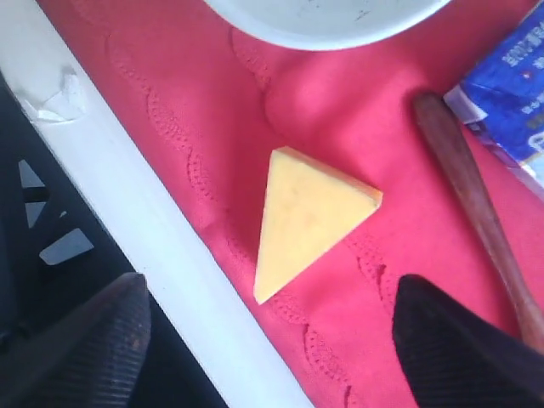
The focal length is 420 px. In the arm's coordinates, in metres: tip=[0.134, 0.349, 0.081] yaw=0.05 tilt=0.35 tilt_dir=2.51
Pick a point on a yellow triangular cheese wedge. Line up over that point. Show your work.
Yellow triangular cheese wedge: pixel (314, 204)
Going straight down, the gripper lands at: (309, 249)
Offset right in the image: about 0.002 m
Offset up in the image: about 0.019 m
Image right, in the arm's axes = (cos(yaw), sin(yaw)) = (cos(0.05), sin(0.05)) = (0.999, 0.050)
Image up, in the arm's axes = (-sin(yaw), cos(yaw)) = (-0.050, 0.999)
Move = offset right * image right + offset up * image up = 0.002 * (0.999, 0.050) + 0.019 * (-0.050, 0.999) = (0.001, 0.019) m
New position = tip + move = (0.134, 0.349) + (0.001, 0.019) = (0.135, 0.368) m
Distance to move = sqrt(0.001^2 + 0.019^2) = 0.019 m
Lined up already (within 0.02 m)? 0.019 < 0.02, so yes
